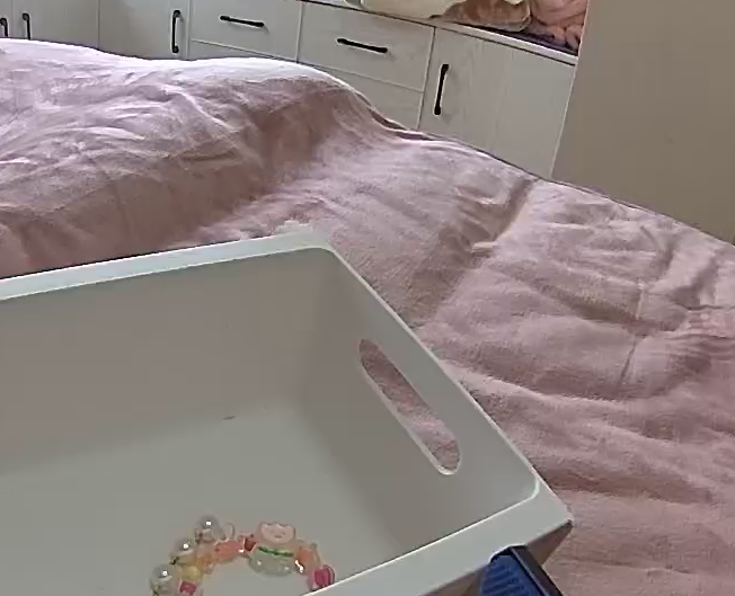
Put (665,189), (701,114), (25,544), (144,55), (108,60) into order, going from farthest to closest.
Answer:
(144,55) > (665,189) > (701,114) > (108,60) > (25,544)

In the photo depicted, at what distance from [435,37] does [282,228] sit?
4.033ft

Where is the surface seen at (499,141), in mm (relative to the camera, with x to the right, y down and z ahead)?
(330, -376, 1634)

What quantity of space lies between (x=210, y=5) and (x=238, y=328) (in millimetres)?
1724

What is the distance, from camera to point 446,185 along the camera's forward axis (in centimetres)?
68.4

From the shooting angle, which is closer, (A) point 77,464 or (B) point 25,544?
(B) point 25,544

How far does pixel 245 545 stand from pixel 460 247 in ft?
1.18

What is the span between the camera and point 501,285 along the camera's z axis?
552mm

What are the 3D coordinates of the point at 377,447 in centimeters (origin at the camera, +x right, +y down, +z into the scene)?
(0.6, 6.9, 31.9)

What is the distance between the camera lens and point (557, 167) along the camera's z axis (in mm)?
1280

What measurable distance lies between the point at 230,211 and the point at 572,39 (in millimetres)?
1260

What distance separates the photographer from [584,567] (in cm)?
32.4

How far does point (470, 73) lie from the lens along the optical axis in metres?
1.59

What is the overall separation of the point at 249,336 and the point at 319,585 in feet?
0.41

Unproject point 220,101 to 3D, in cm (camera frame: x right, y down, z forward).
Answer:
(-13.8, -19.5, 65.6)

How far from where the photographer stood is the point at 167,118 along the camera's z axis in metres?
0.59

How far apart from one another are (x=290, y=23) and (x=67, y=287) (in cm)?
164.1

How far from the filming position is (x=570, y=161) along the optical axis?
4.165 ft

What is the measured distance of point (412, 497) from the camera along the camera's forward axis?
0.990 feet

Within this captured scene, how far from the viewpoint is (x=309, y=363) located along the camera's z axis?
0.36 meters

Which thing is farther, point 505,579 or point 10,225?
point 10,225

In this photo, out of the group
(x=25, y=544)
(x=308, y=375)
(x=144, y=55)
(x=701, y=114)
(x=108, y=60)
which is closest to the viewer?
(x=25, y=544)

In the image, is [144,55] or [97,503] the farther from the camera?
[144,55]
